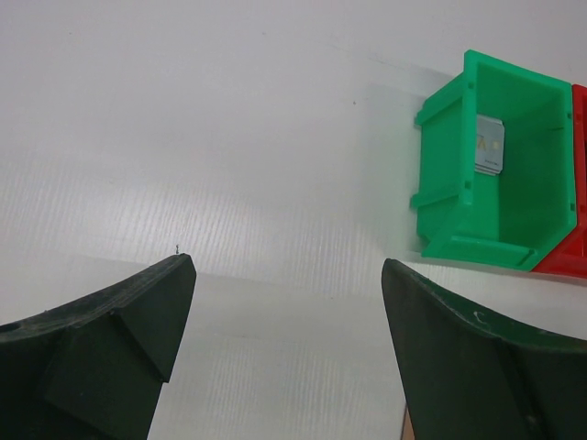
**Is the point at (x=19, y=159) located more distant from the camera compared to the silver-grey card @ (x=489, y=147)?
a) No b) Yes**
a)

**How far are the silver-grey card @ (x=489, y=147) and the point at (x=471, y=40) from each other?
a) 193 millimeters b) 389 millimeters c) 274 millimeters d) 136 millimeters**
d)

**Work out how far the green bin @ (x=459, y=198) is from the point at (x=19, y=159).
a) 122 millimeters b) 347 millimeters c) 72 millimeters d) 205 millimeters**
b)

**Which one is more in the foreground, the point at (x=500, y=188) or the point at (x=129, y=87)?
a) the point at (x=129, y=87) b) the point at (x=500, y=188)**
a)

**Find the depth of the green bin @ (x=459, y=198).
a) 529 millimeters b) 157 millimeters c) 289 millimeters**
c)

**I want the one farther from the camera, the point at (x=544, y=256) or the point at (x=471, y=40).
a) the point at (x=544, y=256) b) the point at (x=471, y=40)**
b)

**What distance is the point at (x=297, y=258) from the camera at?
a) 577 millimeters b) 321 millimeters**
b)

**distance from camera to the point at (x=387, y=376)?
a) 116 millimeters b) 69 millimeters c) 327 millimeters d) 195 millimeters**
c)

